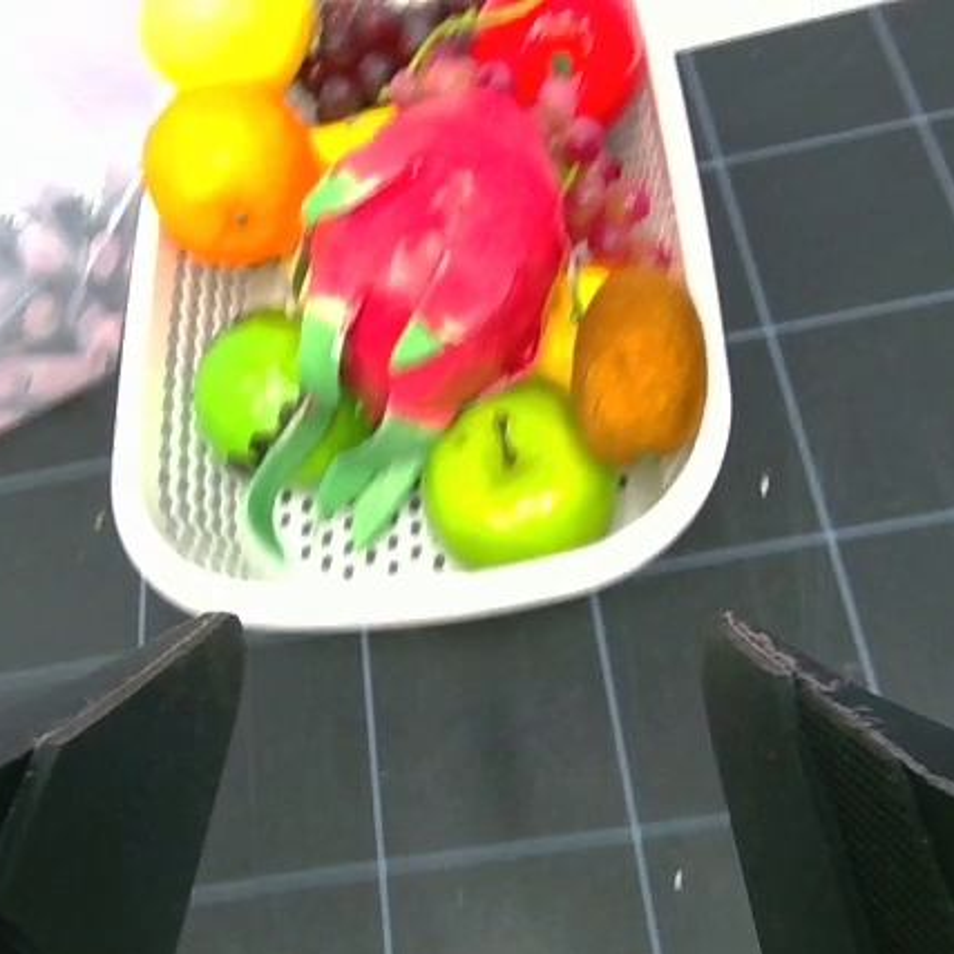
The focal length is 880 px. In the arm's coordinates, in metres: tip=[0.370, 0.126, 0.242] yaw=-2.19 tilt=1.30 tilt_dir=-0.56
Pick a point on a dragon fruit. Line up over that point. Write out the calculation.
Dragon fruit: pixel (439, 224)
Going straight down, the gripper lands at: (584, 803)
Offset right in the picture ≈ -0.027 m
Offset up in the picture ≈ 0.164 m
Picture right, in the arm's axes = (cos(yaw), sin(yaw)) = (cos(-2.19), sin(-2.19)) = (-0.580, -0.814)
Picture up, in the arm's axes = (-sin(yaw), cos(yaw)) = (0.814, -0.580)
Move = offset right × picture right + offset up × picture up = -0.027 × (-0.580, -0.814) + 0.164 × (0.814, -0.580) = (0.149, -0.073) m
New position = tip + move = (0.370, 0.126) + (0.149, -0.073) = (0.519, 0.053) m
Distance to move = √(0.149² + (-0.073)²) = 0.166 m
Lined up before moving (within 0.02 m)? 0.166 ≥ 0.02, so no
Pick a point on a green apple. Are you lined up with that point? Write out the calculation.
Green apple: pixel (517, 490)
Going straight down, the gripper lands at: (584, 803)
Offset right in the picture ≈ -0.014 m
Offset up in the picture ≈ 0.103 m
Picture right, in the arm's axes = (cos(yaw), sin(yaw)) = (cos(-2.19), sin(-2.19)) = (-0.580, -0.814)
Picture up, in the arm's axes = (-sin(yaw), cos(yaw)) = (0.814, -0.580)
Move = offset right × picture right + offset up × picture up = -0.014 × (-0.580, -0.814) + 0.103 × (0.814, -0.580) = (0.092, -0.048) m
New position = tip + move = (0.370, 0.126) + (0.092, -0.048) = (0.462, 0.078) m
Distance to move = √(0.092² + (-0.048)²) = 0.104 m
Lined up (within 0.02 m)? 0.104 ≥ 0.02, so no
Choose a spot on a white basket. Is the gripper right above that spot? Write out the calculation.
White basket: pixel (175, 497)
Going straight down, the gripper lands at: (584, 803)
Offset right in the picture ≈ -0.158 m
Offset up in the picture ≈ 0.115 m
Picture right, in the arm's axes = (cos(yaw), sin(yaw)) = (cos(-2.19), sin(-2.19)) = (-0.580, -0.814)
Picture up, in the arm's axes = (-sin(yaw), cos(yaw)) = (0.814, -0.580)
Move = offset right × picture right + offset up × picture up = -0.158 × (-0.580, -0.814) + 0.115 × (0.814, -0.580) = (0.185, 0.062) m
New position = tip + move = (0.370, 0.126) + (0.185, 0.062) = (0.555, 0.188) m
Distance to move = √(0.185² + 0.062²) = 0.195 m
Lined up (within 0.02 m)? 0.195 ≥ 0.02, so no
